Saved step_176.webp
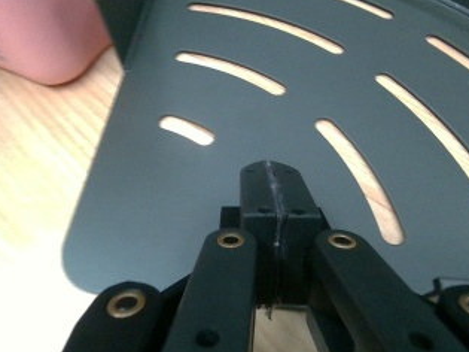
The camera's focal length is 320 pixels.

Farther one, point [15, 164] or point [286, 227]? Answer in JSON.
{"estimate": "point [15, 164]"}
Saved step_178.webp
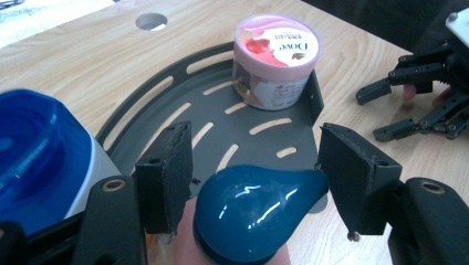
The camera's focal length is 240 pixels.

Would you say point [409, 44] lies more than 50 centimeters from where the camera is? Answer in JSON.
{"estimate": true}
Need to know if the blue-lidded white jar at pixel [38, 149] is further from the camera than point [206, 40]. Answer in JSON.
{"estimate": false}
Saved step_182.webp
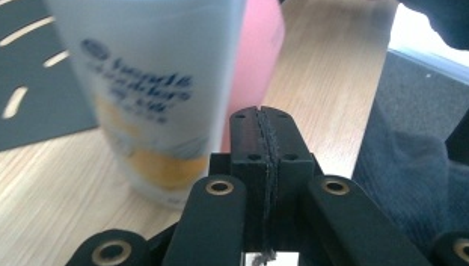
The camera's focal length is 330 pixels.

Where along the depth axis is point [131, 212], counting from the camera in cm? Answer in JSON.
{"estimate_cm": 18.6}
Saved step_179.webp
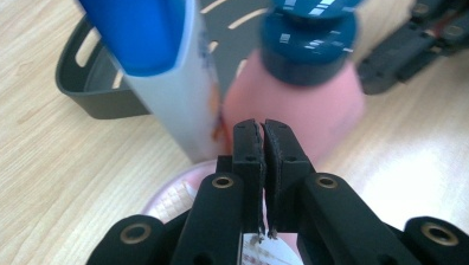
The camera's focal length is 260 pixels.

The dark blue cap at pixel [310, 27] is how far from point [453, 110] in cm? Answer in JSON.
{"estimate_cm": 19.3}
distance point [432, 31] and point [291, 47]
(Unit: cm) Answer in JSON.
{"estimate_cm": 9.0}
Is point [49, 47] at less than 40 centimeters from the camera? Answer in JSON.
{"estimate": true}
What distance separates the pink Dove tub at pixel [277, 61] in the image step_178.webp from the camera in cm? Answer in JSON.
{"estimate_cm": 24.2}
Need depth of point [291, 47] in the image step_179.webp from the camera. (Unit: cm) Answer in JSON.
{"estimate_cm": 10.2}
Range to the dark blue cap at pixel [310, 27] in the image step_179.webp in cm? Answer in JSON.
{"estimate_cm": 9.8}
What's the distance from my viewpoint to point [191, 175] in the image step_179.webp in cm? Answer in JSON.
{"estimate_cm": 13.7}
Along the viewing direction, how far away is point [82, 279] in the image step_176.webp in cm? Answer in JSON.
{"estimate_cm": 10.4}
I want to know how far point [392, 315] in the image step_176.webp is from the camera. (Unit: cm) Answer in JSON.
{"estimate_cm": 5.0}
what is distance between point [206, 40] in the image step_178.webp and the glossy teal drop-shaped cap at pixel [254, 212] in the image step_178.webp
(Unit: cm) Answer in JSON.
{"estimate_cm": 34.5}
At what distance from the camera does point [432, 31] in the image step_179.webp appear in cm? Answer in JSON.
{"estimate_cm": 13.5}
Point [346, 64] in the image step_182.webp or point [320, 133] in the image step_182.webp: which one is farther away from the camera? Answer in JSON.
{"estimate": "point [346, 64] in the image step_182.webp"}
